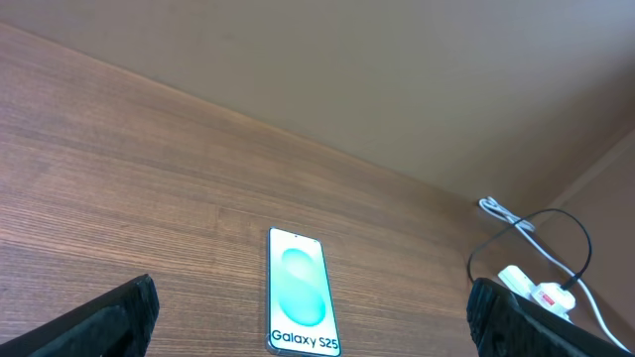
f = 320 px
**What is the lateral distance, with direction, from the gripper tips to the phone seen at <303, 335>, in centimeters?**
left by 1.2 centimeters

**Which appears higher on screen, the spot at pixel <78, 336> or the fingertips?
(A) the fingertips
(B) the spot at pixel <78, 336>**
(A)

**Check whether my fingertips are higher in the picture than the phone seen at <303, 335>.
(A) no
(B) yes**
(B)

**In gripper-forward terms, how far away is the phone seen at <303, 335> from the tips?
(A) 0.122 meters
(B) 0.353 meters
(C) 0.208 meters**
(A)

